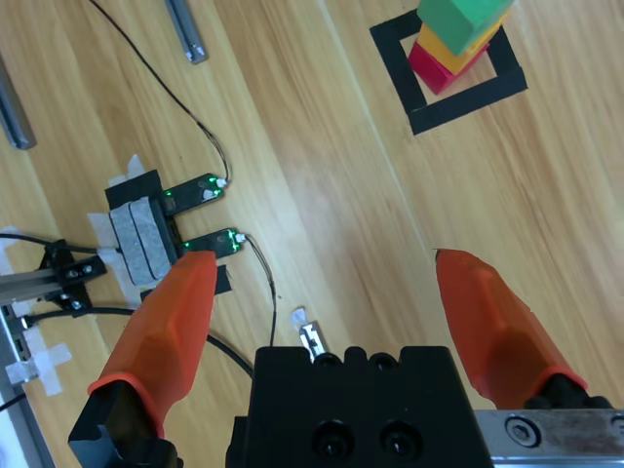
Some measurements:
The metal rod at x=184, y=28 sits 337 millimetres from the camera.
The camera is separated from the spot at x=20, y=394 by 383 millimetres.
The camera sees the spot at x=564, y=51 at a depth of 318 millimetres.
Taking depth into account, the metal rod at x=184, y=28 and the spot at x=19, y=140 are 190 millimetres apart.
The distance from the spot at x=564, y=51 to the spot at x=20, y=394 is 601 millimetres.
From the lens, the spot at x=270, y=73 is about 344 millimetres away.
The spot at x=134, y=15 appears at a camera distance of 353 millimetres.
